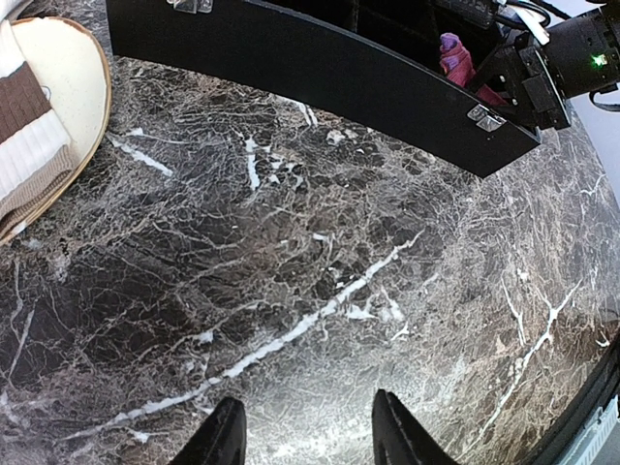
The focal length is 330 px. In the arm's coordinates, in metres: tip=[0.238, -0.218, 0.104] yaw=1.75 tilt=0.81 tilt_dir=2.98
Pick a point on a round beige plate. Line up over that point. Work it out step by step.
Round beige plate: at (68, 60)
Going straight down, the gripper lands at: (251, 378)
Error right in the picture ≈ -0.151 m
Error up in the picture ≈ 0.196 m
Picture right, in the arm's axes = (cos(yaw), sin(yaw)) = (cos(1.75), sin(1.75)) = (-0.178, 0.984)
Picture up, in the arm's axes = (-sin(yaw), cos(yaw)) = (-0.984, -0.178)
Move = error right · picture right + error up · picture up = -0.151 · (-0.178, 0.984) + 0.196 · (-0.984, -0.178) = (-0.166, -0.183) m
Goal = tip + move = (0.238, -0.218) + (-0.166, -0.183) = (0.072, -0.401) m
Distance to move = √((-0.166)² + (-0.183)²) = 0.247 m
Lined up before the move (within 0.02 m)? 0.247 ≥ 0.02, so no
